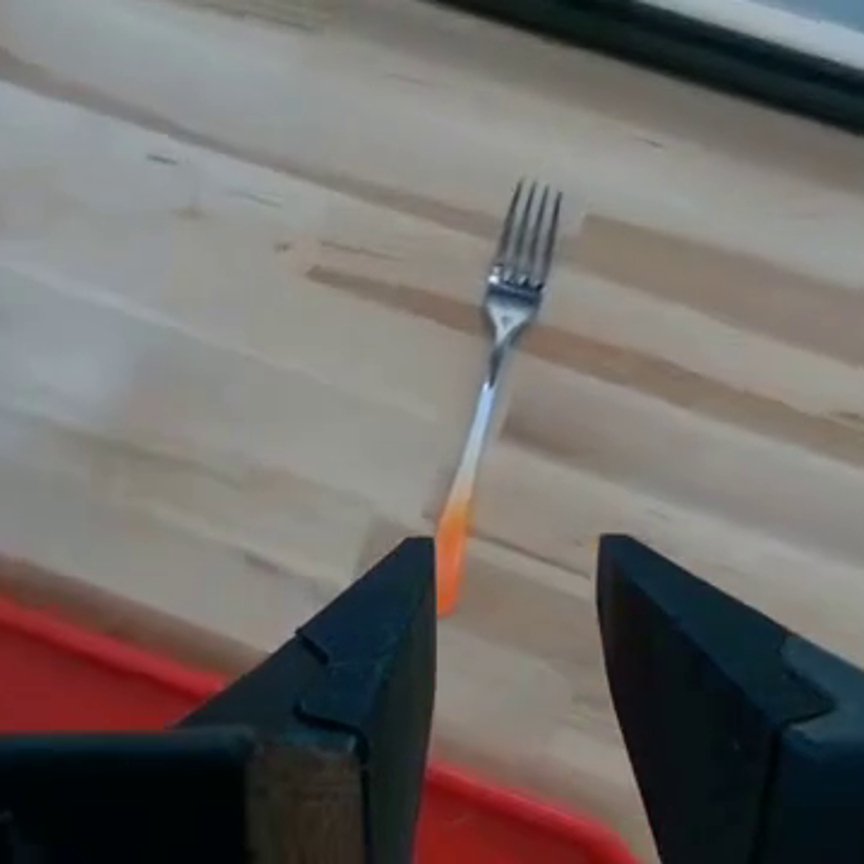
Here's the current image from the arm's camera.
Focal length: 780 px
(1) I need to know whether the fork at (505, 337) is less than 0.13 m from the hand's fingertips. (Y/N)
Solution: N
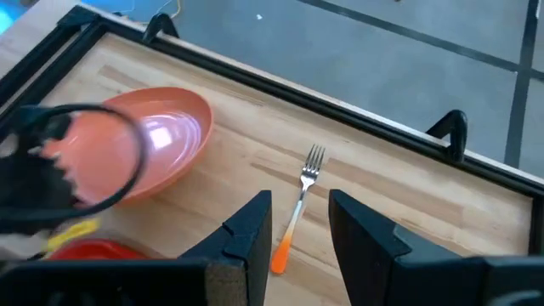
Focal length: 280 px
(2) I need to know whether the orange-handled fork at (299, 200) is less than 0.6 m from the hand's fingertips. (Y/N)
Solution: Y
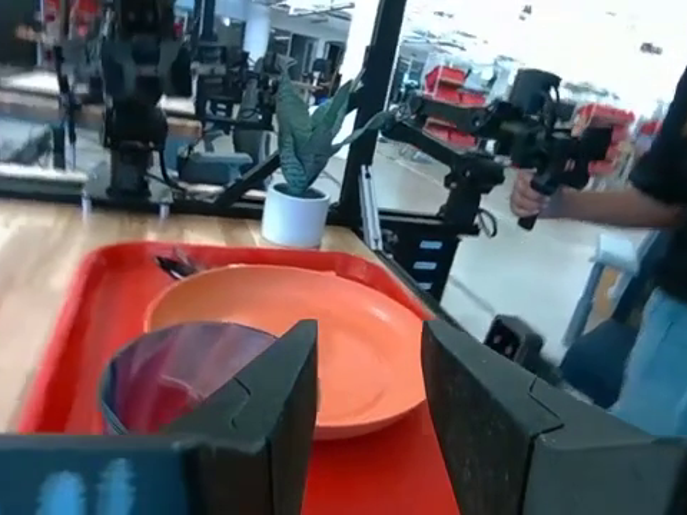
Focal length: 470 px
(3) I need to know whether the plate at (331, 336) is less than 0.28 m from the hand's fingertips. (Y/N)
Solution: N
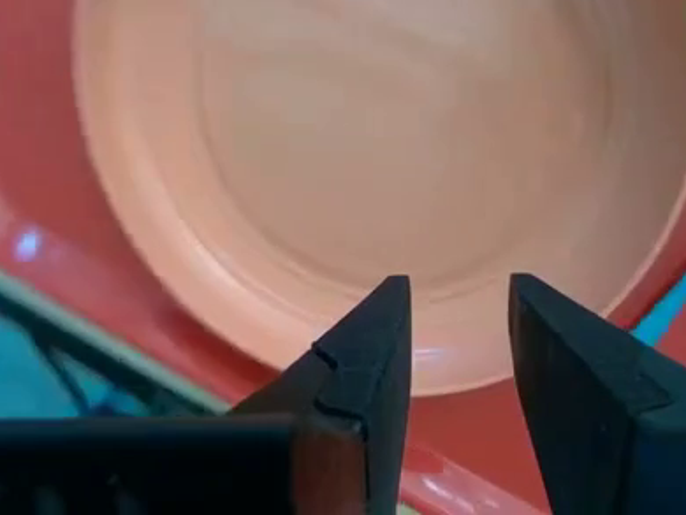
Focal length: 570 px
(4) I need to know whether the plate at (386, 111) is less than 0.3 m from the hand's fingertips. (Y/N)
Solution: Y
